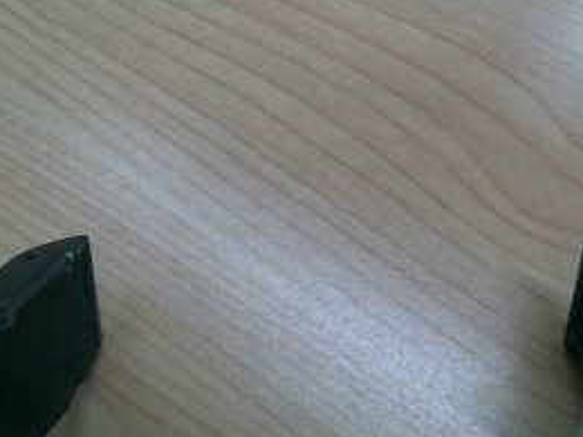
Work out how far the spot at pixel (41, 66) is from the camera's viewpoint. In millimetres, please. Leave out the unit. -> 131
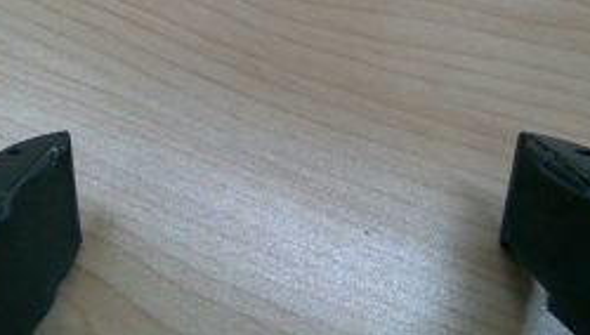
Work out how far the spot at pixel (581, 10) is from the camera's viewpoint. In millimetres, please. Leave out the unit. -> 135
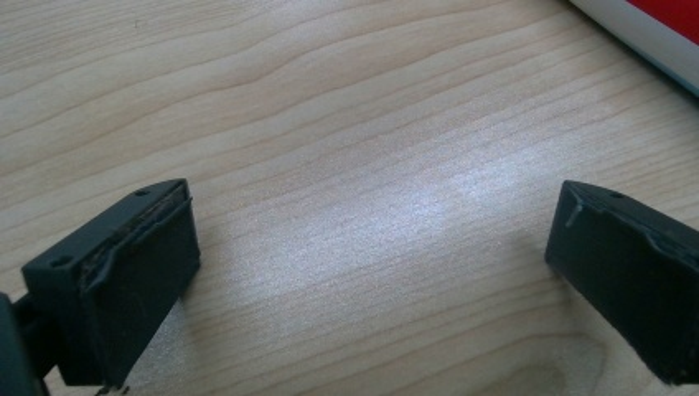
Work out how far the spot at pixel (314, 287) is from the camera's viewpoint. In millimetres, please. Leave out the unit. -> 95
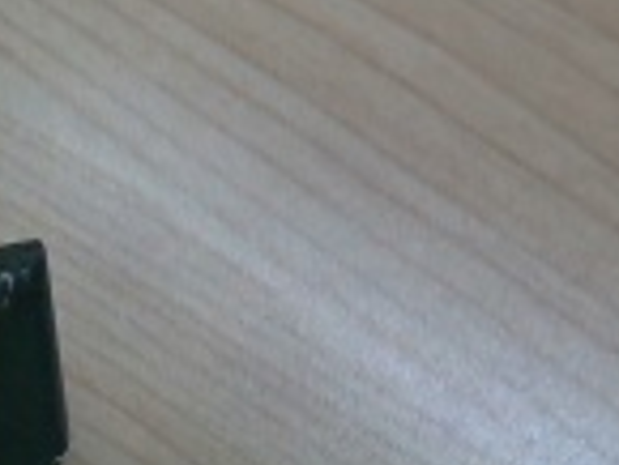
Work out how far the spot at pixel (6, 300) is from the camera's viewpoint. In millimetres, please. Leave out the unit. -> 81
